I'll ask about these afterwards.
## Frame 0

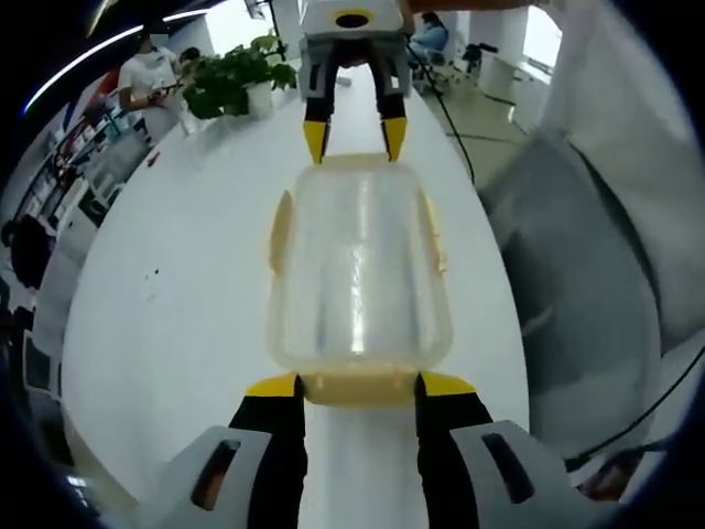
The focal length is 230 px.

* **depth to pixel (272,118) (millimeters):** 567
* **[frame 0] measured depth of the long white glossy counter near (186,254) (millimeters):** 335
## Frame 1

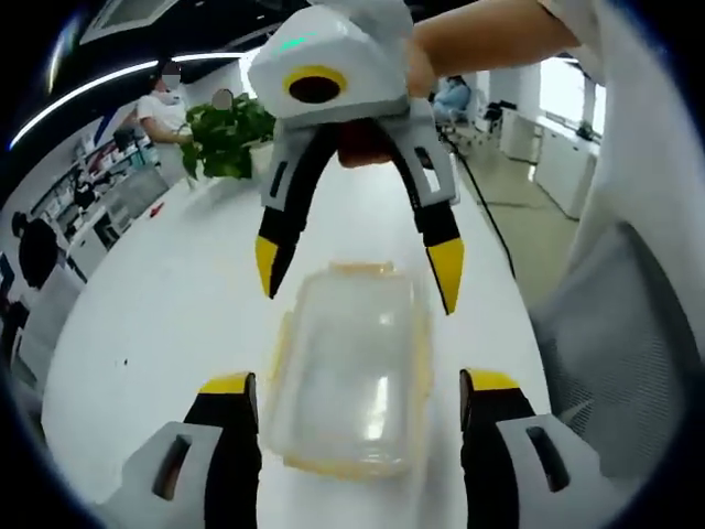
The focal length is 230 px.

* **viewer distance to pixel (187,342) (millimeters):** 249
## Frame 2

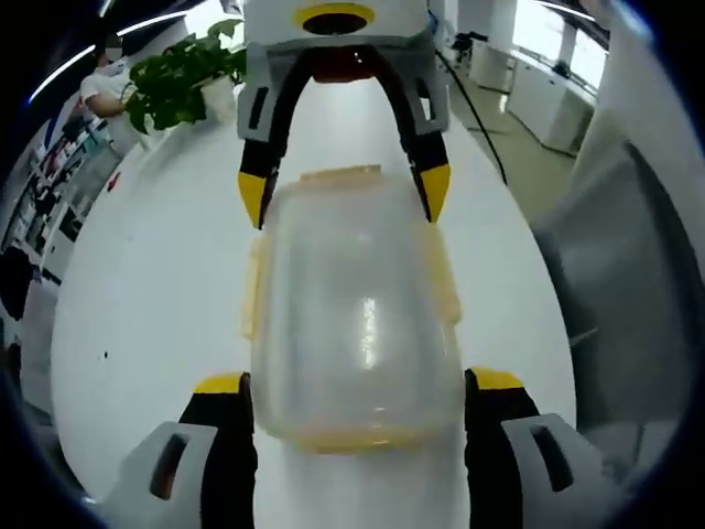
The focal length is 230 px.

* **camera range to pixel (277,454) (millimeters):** 134
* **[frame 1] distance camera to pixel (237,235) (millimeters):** 415
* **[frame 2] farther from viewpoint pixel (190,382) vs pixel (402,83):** pixel (190,382)
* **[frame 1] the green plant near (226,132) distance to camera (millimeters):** 422
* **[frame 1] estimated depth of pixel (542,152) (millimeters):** 1903
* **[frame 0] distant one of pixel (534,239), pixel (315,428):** pixel (534,239)
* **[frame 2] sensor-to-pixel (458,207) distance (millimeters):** 236
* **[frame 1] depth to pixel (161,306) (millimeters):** 296
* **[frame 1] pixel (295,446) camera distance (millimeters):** 164
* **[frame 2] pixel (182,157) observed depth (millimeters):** 363
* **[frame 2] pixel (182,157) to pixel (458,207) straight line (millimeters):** 542
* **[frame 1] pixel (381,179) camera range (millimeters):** 525
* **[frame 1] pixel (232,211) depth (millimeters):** 497
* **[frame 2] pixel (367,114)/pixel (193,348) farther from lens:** pixel (367,114)
